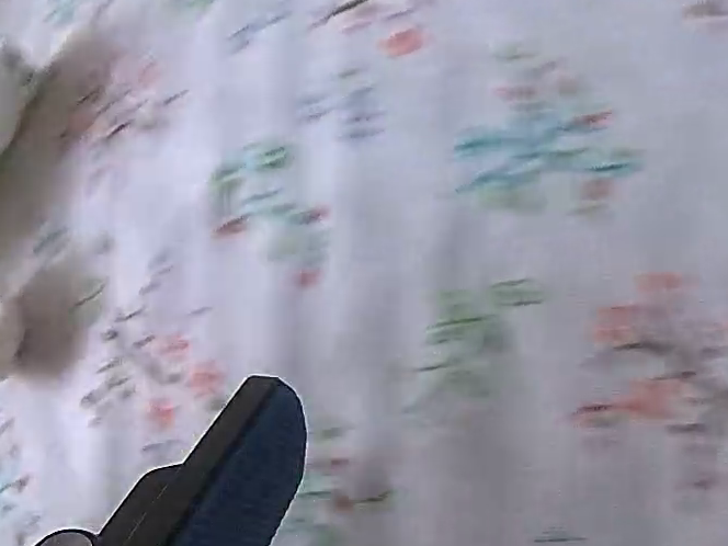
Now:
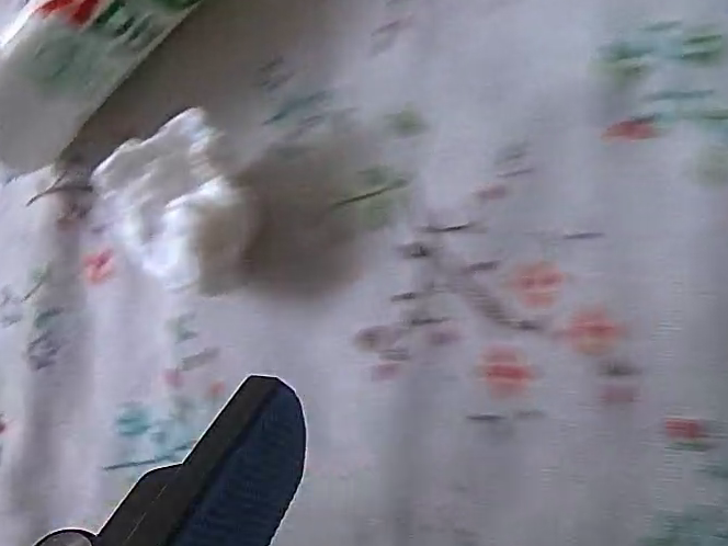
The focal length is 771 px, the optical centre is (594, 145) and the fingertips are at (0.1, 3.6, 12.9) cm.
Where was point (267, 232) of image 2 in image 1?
[29, 334]
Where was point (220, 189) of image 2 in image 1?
out of view
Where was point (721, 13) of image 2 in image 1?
[290, 126]
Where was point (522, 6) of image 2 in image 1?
[170, 144]
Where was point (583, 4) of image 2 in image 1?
[207, 137]
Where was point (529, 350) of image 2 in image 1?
[173, 396]
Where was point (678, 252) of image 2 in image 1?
[256, 315]
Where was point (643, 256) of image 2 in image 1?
[235, 320]
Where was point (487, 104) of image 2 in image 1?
[149, 223]
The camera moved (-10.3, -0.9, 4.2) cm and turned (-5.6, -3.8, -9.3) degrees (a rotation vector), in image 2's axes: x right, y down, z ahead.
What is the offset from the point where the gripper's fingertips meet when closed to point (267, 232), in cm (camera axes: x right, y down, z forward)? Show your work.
Match in image 1: (29, 334)
Lens distortion: too large to triangulate
Depth: about 18.4 cm
Right of the camera: about -8.4 cm
Down from the camera: about 2.2 cm
From the fingertips = (right, down, depth) - fingertips = (-8.4, 2.2, 18.4) - (0.1, 3.6, 12.9) = (-8.5, -1.4, 5.5) cm
Between the fingers? no
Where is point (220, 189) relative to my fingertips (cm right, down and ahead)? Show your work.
Match in image 1: out of view, so can't triangulate
Depth: about 17.1 cm
Right of the camera: about -9.0 cm
Down from the camera: about 1.1 cm
From the fingertips = (right, down, depth) - fingertips = (-9.0, 1.1, 17.1) - (0.1, 3.6, 12.9) = (-9.1, -2.5, 4.2) cm
Between the fingers? no
